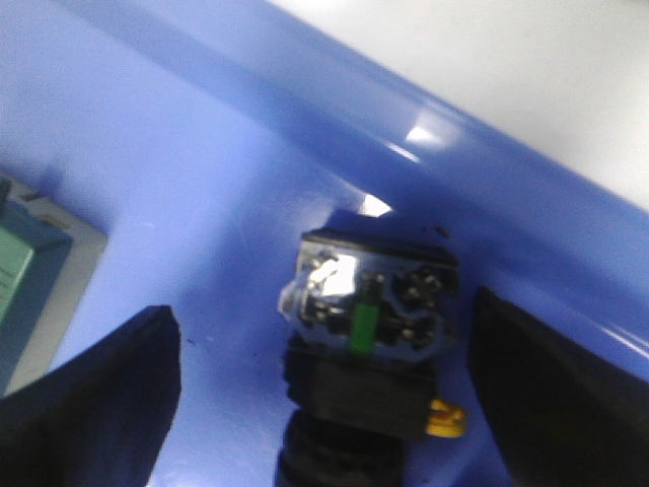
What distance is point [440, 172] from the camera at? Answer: The camera sees point [440, 172] at a depth of 104 mm.
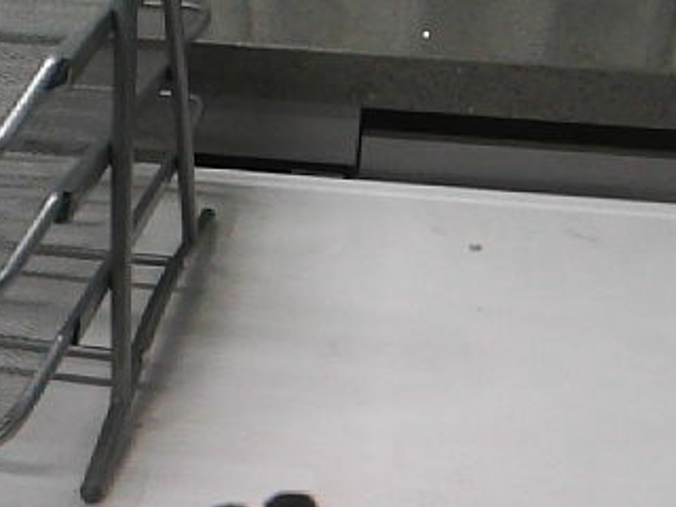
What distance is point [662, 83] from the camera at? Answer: The camera sees point [662, 83] at a depth of 699 mm.
